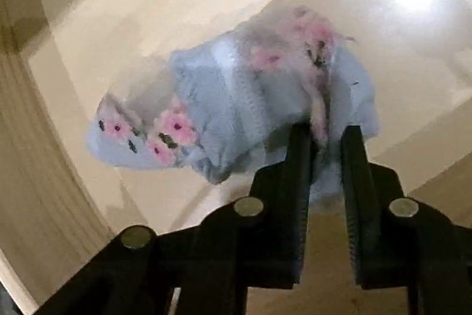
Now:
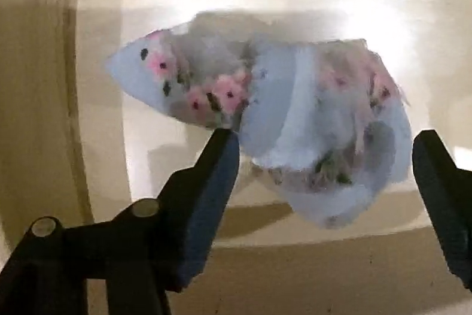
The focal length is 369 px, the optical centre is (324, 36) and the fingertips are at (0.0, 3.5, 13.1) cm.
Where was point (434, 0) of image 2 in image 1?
out of view
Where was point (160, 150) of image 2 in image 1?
[165, 201]
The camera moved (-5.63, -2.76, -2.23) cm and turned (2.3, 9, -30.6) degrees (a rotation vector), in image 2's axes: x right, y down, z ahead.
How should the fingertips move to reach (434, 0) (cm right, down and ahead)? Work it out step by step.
Same point in image 1: out of view, so can't triangulate
Depth by eye ≈ 21.0 cm
Right of the camera ≈ 6.5 cm
Down from the camera ≈ -2.1 cm
Offset = (right, down, depth) − fingertips = (6.5, -2.1, 21.0) − (0.0, 3.5, 13.1) = (6.5, -5.6, 7.9) cm
If I closed now, would that point be between the fingertips? no
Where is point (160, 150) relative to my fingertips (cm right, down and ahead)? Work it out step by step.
Same point in image 1: (165, 201)
Lens distortion: too large to triangulate
Depth by eye ≈ 17.3 cm
Right of the camera ≈ -8.6 cm
Down from the camera ≈ 6.0 cm
Offset = (right, down, depth) − fingertips = (-8.6, 6.0, 17.3) − (0.0, 3.5, 13.1) = (-8.6, 2.5, 4.2) cm
If I closed now, would that point be between the fingertips? no
